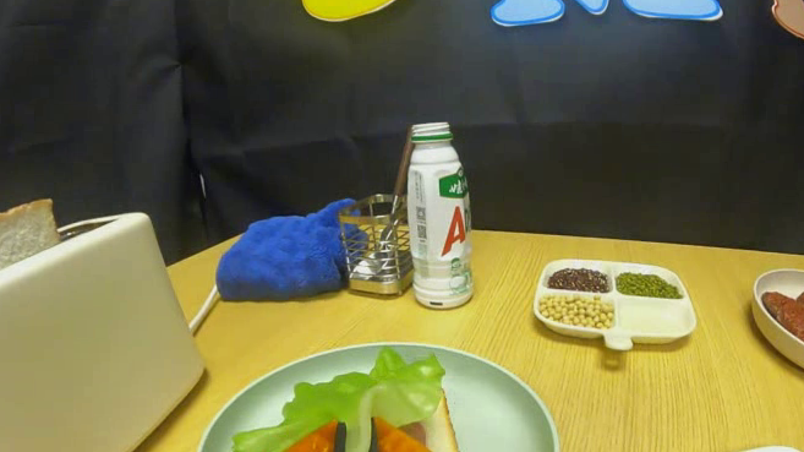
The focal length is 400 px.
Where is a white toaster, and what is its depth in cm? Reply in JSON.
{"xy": [54, 374], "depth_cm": 16.9}
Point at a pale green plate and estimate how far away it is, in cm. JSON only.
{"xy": [513, 423], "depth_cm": 20.8}
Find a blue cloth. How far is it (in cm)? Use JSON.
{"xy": [284, 257], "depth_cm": 44.5}
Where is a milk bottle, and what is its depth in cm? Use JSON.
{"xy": [441, 221], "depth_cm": 36.9}
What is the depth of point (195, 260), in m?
0.622
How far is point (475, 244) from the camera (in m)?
0.568
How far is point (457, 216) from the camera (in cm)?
36.9
